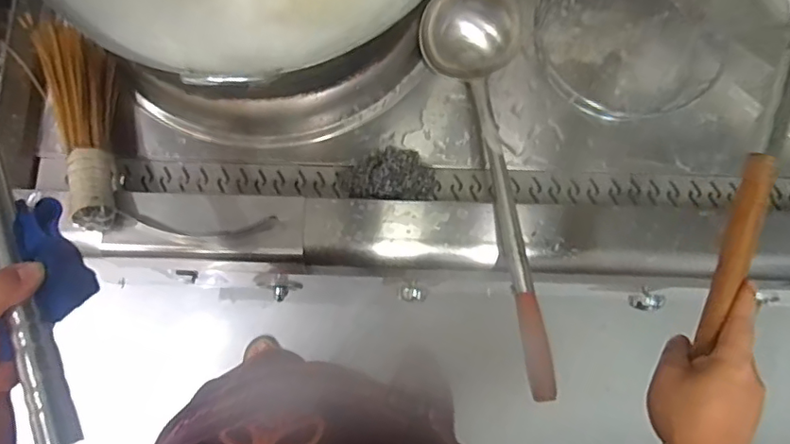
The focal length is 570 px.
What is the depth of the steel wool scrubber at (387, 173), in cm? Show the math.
Endpoints: (337, 175), (436, 178)
Actual size ≈ 12.6 cm
Size in the image = √((436 - 337)² + (178 - 175)²) = 99 px
Distance from the camera = focal length · actual size / size in the image = 570 · 12.6 / 99 = 72.5 cm
